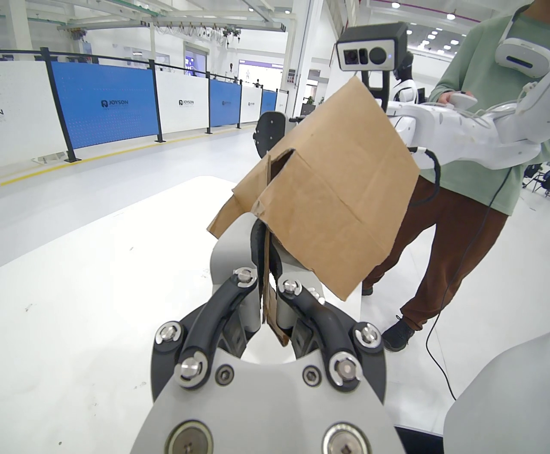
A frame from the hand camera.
Which is the more distant of the carton @ <335, 185> and the point at <294, 291>?
Answer:
The carton @ <335, 185>.
Which is the more distant of the point at <110, 159> and the point at <64, 411>?
Answer:
The point at <110, 159>.
Which is the more distant of the point at <252, 264> and the point at <43, 304>?
Answer:
The point at <43, 304>.
